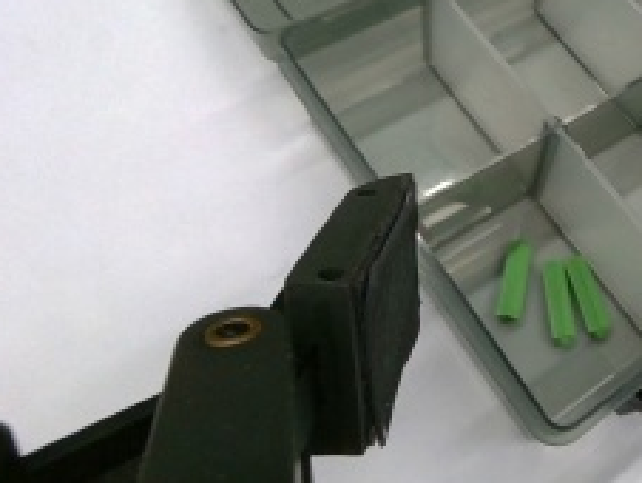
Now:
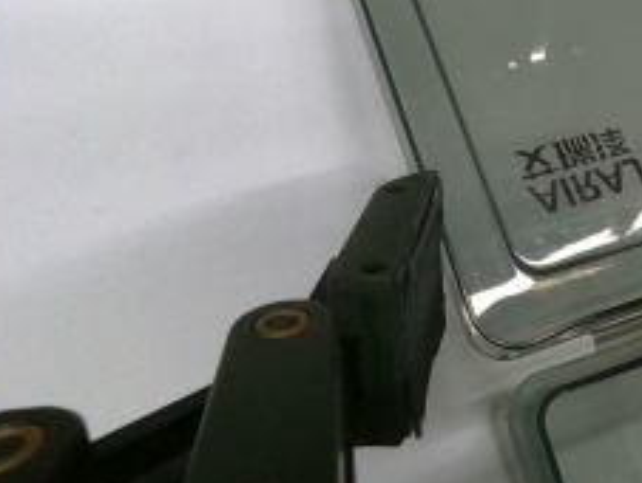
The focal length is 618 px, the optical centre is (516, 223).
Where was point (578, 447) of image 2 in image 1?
[376, 131]
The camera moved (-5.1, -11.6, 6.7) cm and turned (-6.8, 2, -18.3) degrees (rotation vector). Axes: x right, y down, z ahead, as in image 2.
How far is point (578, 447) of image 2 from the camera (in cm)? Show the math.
Match in image 1: (376, 131)
Lens distortion: small
With the camera's turn undone = (376, 131) rotated by (6.8, -2, 18.3) degrees = (398, 10)
Disparity in y = 10 − 447 = -437 px
Pixels from centre = 10 − 223 = -213 px
Depth = (focal length × move down − pixels from centre × move ahead) ÷ disparity = (618 × (-11.6) − (-213) × 6.7) ÷ (-437) = (-7168.8 − (-1427.1)) ÷ (-437) = -5741.7 ÷ (-437) = 13.1 cm
